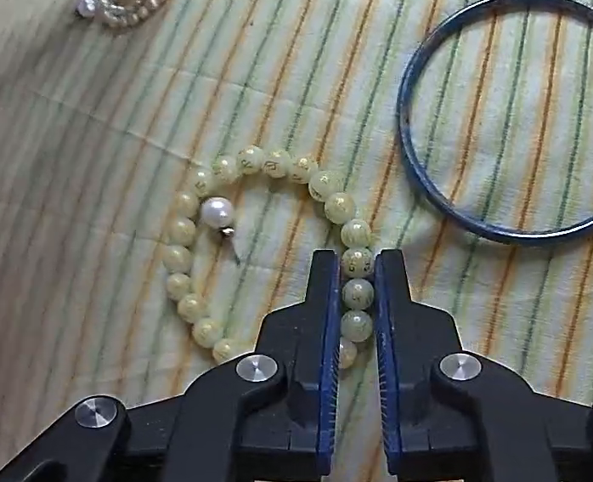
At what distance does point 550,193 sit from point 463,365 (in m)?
0.056

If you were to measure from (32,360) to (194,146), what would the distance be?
0.091 meters

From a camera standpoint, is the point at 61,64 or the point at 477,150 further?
the point at 61,64

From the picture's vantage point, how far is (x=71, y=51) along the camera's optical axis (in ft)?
0.577

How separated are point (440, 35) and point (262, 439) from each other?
0.359 ft

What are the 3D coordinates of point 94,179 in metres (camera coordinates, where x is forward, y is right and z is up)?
(0.158, -0.065, 0.017)

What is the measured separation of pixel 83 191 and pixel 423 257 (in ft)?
0.351

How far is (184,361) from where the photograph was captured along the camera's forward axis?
0.137 meters

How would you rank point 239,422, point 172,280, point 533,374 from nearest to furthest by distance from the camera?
point 239,422 < point 533,374 < point 172,280

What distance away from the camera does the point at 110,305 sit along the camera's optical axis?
0.148 meters

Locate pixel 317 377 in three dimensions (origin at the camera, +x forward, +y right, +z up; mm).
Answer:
(82, 3, -22)

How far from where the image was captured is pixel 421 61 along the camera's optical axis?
129 millimetres

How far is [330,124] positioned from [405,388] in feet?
0.255

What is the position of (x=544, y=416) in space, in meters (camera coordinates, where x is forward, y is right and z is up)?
(0.067, 0.034, -0.027)

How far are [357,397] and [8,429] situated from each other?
4.86 inches

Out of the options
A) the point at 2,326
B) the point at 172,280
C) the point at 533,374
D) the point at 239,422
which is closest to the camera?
the point at 239,422

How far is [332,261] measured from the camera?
0.117 m

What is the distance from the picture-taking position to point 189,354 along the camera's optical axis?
0.137 meters

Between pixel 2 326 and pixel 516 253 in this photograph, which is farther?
pixel 2 326

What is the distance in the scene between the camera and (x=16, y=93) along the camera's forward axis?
7.17 inches

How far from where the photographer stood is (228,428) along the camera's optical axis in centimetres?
7.2

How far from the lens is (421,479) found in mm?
74

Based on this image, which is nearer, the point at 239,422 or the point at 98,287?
the point at 239,422
